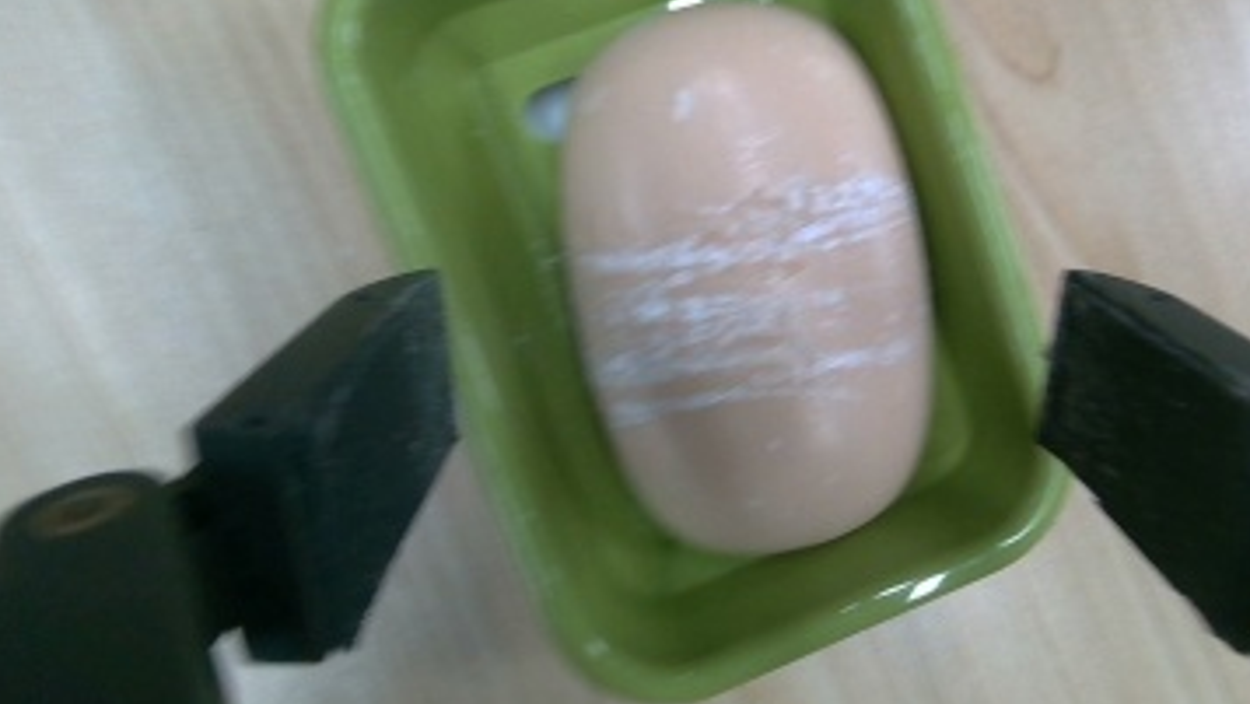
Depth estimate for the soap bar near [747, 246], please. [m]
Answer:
0.119 meters
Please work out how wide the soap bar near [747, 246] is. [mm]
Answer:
57 millimeters
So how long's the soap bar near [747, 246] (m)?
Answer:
0.092 meters
